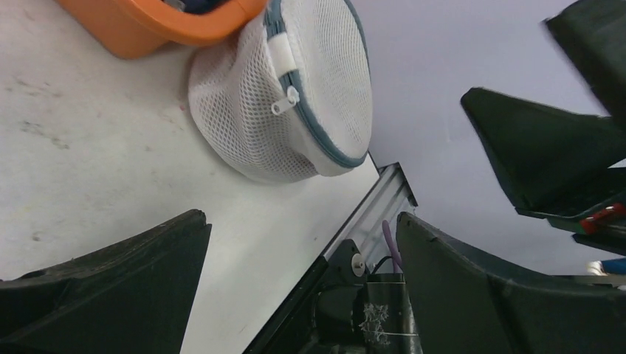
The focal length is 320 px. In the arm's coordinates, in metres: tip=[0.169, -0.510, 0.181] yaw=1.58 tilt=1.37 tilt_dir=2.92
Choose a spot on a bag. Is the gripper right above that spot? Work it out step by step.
Bag: pixel (281, 86)
Where the gripper would land: (152, 252)
Offset right in the picture ≈ 0.008 m
Offset up in the picture ≈ 0.094 m
Picture right, in the arm's axes = (cos(yaw), sin(yaw)) = (cos(1.58), sin(1.58)) = (-0.009, 1.000)
Picture up, in the arm's axes = (-sin(yaw), cos(yaw)) = (-1.000, -0.009)
Move = offset right · picture right + offset up · picture up = 0.008 · (-0.009, 1.000) + 0.094 · (-1.000, -0.009) = (-0.094, 0.007) m
Target = tip + move = (0.169, -0.510) + (-0.094, 0.007) = (0.075, -0.503) m
Length of the move = √((-0.094)² + 0.007²) = 0.094 m
Lined up (within 0.02 m)? 0.094 ≥ 0.02, so no
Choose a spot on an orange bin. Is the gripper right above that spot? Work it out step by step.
Orange bin: pixel (133, 40)
Where the gripper would land: (152, 252)
Offset right in the picture ≈ -0.063 m
Offset up in the picture ≈ 0.138 m
Picture right, in the arm's axes = (cos(yaw), sin(yaw)) = (cos(1.58), sin(1.58)) = (-0.009, 1.000)
Picture up, in the arm's axes = (-sin(yaw), cos(yaw)) = (-1.000, -0.009)
Move = offset right · picture right + offset up · picture up = -0.063 · (-0.009, 1.000) + 0.138 · (-1.000, -0.009) = (-0.137, -0.064) m
Target = tip + move = (0.169, -0.510) + (-0.137, -0.064) = (0.032, -0.574) m
Length of the move = √((-0.137)² + (-0.064)²) = 0.151 m
Lined up (within 0.02 m)? 0.151 ≥ 0.02, so no
